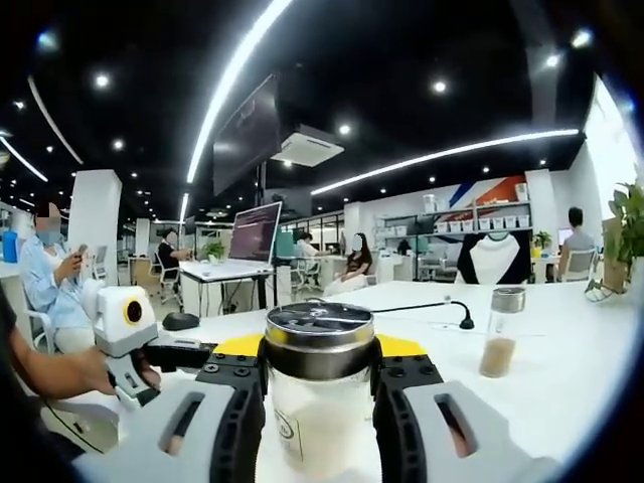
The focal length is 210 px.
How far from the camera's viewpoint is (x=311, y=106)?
2492 mm

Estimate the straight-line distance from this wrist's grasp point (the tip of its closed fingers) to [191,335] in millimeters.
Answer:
389

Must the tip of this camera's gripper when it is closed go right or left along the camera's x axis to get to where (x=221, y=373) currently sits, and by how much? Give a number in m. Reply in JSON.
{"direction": "left", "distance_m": 0.047}

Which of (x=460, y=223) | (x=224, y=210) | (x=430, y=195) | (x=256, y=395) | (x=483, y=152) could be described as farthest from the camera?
(x=224, y=210)

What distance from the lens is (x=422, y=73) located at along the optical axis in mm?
1701

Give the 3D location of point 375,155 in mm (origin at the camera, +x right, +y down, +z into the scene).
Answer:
(1107, -1716, 3906)

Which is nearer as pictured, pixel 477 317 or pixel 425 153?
pixel 477 317

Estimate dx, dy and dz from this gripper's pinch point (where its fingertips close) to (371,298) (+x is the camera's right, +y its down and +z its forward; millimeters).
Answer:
(178, 155, 622)

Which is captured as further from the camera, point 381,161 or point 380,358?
point 381,161

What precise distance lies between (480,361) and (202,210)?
21.192ft

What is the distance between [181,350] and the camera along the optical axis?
6.55 inches

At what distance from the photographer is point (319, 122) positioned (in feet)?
9.451

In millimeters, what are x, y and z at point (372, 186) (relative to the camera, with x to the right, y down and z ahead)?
(1400, -1461, 5437)

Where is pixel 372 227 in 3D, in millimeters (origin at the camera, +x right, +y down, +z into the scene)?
(1436, -367, 5705)

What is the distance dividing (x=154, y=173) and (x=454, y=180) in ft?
23.587

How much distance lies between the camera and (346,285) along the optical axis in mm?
2486

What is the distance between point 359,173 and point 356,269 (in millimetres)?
2670

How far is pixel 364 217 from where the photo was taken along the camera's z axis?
587.0 cm

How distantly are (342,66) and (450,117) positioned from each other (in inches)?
74.01

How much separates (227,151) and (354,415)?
992 mm

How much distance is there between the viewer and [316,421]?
0.074 m

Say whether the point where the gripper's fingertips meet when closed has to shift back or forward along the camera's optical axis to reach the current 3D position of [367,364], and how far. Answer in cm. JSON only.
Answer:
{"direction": "back", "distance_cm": 4.3}

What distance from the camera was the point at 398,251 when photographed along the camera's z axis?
5233 millimetres

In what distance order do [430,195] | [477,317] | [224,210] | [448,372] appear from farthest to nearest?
1. [224,210]
2. [430,195]
3. [477,317]
4. [448,372]

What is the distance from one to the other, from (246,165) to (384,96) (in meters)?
2.494

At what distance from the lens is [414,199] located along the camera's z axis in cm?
514.5

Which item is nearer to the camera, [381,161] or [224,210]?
[381,161]
